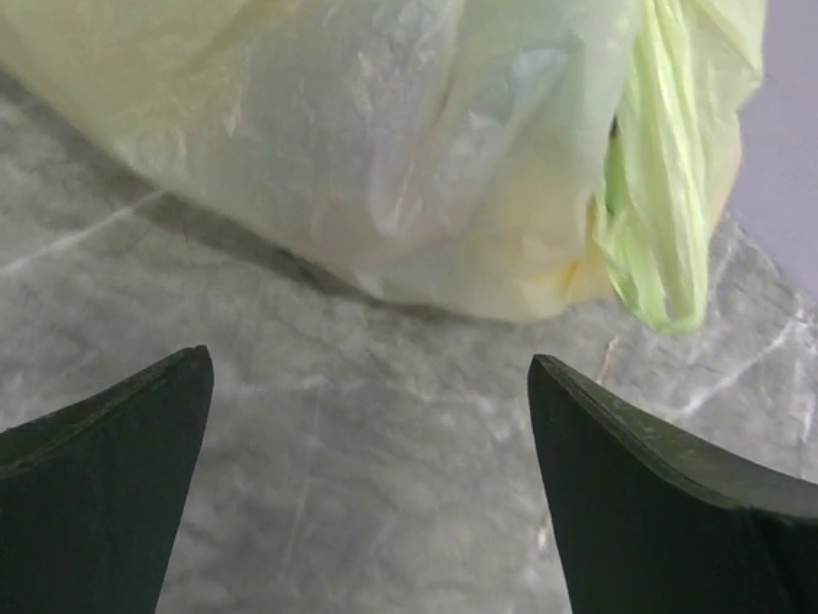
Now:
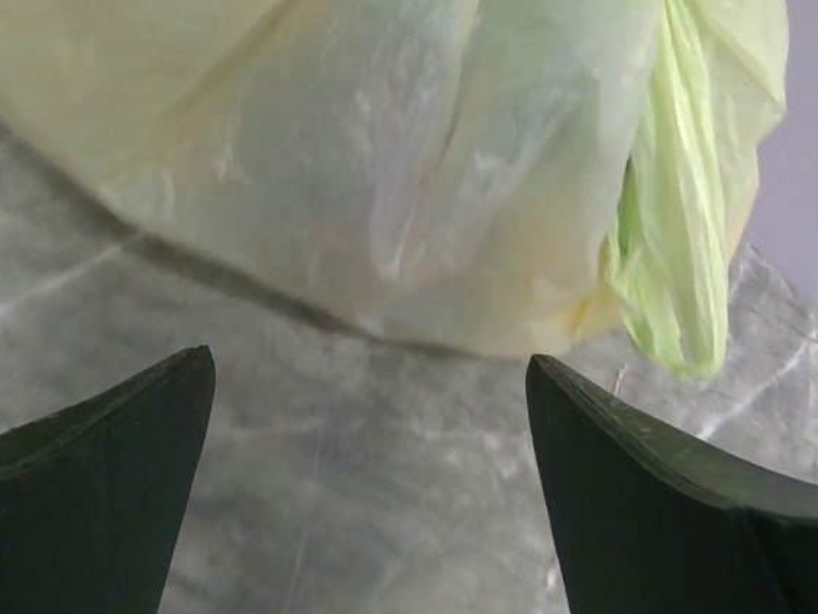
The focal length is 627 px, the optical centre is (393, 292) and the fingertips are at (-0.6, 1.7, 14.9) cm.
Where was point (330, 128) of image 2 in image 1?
[334, 87]
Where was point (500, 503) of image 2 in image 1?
[493, 464]
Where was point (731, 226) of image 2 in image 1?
[713, 190]
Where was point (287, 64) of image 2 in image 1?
[293, 25]
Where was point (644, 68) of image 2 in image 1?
[629, 33]
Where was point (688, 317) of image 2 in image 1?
[671, 275]
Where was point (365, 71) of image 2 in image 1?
[366, 33]
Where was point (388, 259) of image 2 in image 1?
[387, 215]
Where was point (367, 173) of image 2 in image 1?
[368, 131]
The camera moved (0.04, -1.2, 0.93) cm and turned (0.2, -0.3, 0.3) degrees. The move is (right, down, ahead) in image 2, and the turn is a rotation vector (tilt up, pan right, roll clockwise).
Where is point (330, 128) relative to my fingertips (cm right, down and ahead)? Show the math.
Same point in image 1: (334, 87)
Lens distortion: small
With the camera's turn undone = (334, 87) rotated by (-0.2, 0.3, -0.3) degrees = (336, 90)
Parallax in y = 90 - 128 = -38 px
Pixels from centre = 90 - 292 = -202 px
Depth = (focal length · move down - pixels from centre · move ahead) / parallax = (627 · (-1.2) - (-202) · 0.93) / (-38) = (-752.4 - (-187.86)) / (-38) = -564.54 / (-38) = 14.9 cm
Right of the camera = (x - centre x) · depth / focal length = (330 - 393) · 14.9 / 627 = -1.5 cm
Down from the camera = (y - centre y) · depth / focal length = (128 - 292) · 14.9 / 627 = -3.9 cm
Offset = (right, down, depth) - fingertips = (-1.5, -3.9, 14.9) - (-0.6, 1.7, 14.9) = (-0.9, -5.6, 0.0) cm
Between the fingers? no
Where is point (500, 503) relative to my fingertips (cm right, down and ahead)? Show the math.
Same point in image 1: (493, 464)
Lens distortion: small
With the camera's turn undone = (493, 464) rotated by (-0.2, 0.3, -0.3) degrees = (497, 466)
Parallax in y = 466 - 503 = -37 px
Pixels from centre = 466 - 292 = 174 px
Depth = (focal length · move down - pixels from centre · move ahead) / parallax = (627 · (-1.2) - 174 · 0.93) / (-37) = (-752.4 - 161.82) / (-37) = -914.22 / (-37) = 24.7 cm
Right of the camera = (x - centre x) · depth / focal length = (500 - 393) · 24.7 / 627 = 4.2 cm
Down from the camera = (y - centre y) · depth / focal length = (503 - 292) · 24.7 / 627 = 8.3 cm
Offset = (right, down, depth) - fingertips = (4.2, 8.3, 24.7) - (-0.6, 1.7, 14.9) = (4.8, 6.6, 9.8) cm
Between the fingers? no
